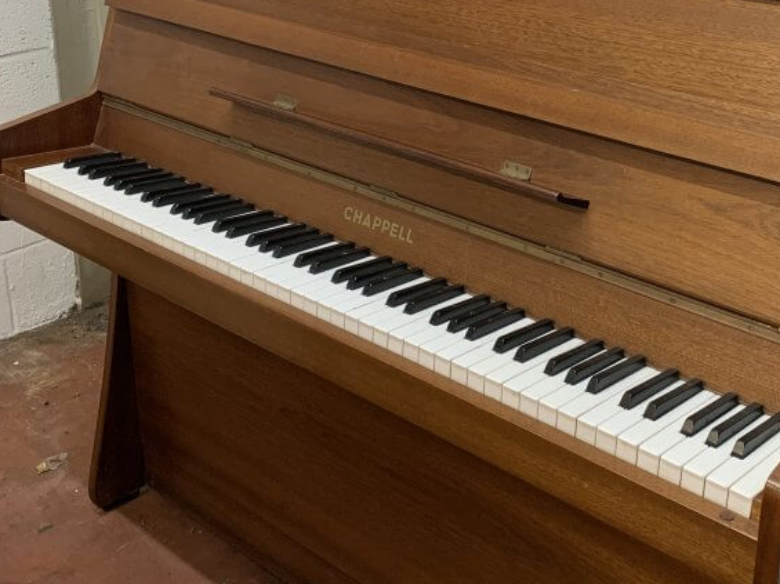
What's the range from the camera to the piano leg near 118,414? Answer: Roughly 2721 mm
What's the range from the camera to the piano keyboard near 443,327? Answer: Roughly 1883 mm
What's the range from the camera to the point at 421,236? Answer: Roughly 2052 mm
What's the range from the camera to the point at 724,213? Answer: Roughly 1808 mm
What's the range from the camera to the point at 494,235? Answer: Roughly 1990 mm
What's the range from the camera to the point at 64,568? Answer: Roughly 2570 mm
